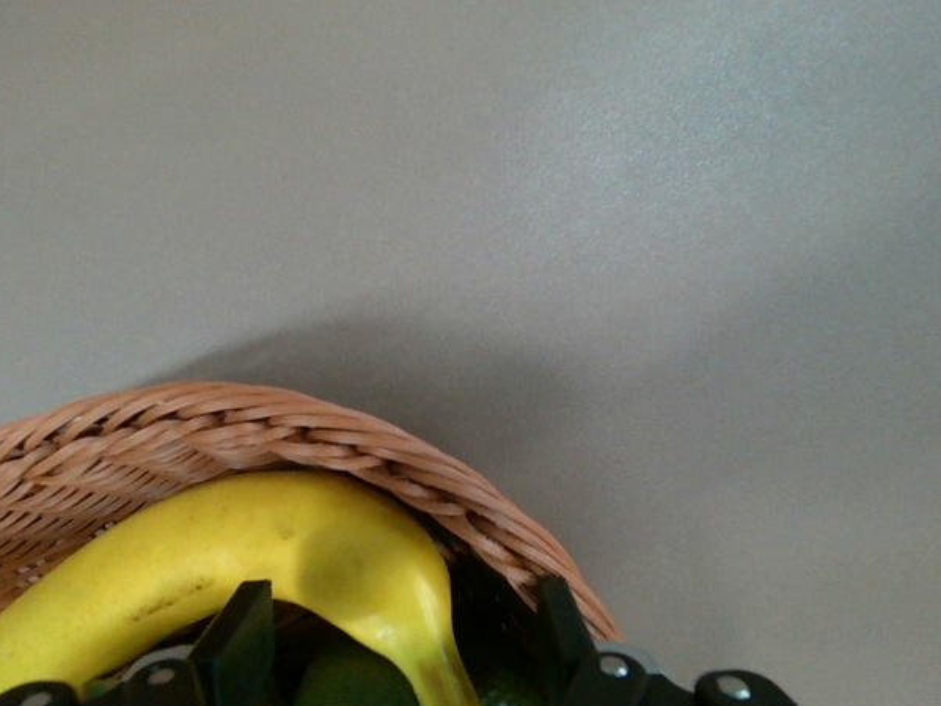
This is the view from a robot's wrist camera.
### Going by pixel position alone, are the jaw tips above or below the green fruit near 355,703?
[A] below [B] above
[B] above

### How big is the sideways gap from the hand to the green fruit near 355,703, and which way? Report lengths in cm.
1.2 cm to the left

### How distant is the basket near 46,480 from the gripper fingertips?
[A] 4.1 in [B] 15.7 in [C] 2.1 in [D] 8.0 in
[A] 4.1 in

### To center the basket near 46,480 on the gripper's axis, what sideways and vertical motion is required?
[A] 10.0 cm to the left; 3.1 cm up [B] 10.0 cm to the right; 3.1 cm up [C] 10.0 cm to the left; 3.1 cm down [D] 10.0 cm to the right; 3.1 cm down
[A] 10.0 cm to the left; 3.1 cm up

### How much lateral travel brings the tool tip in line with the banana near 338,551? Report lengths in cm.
1.6 cm to the left

